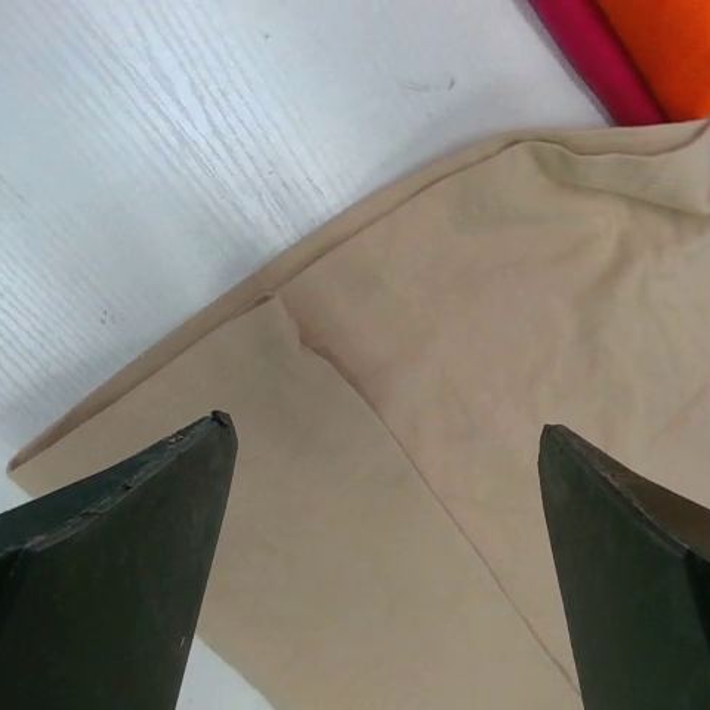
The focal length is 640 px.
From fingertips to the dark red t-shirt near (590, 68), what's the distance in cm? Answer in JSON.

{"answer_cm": 19.4}

